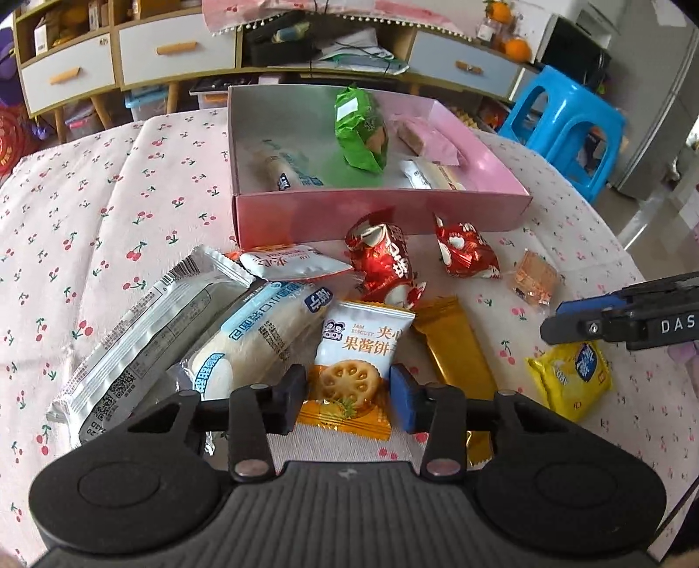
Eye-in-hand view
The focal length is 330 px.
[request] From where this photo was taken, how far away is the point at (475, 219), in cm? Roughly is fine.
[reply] 26 centimeters
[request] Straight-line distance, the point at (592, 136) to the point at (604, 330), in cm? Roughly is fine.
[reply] 169 centimeters
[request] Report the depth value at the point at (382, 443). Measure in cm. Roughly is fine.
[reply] 16 centimeters
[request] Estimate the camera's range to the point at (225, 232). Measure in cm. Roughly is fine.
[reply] 22 centimeters
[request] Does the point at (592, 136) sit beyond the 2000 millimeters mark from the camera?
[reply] no
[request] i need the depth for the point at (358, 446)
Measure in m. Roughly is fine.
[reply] 0.15 meters
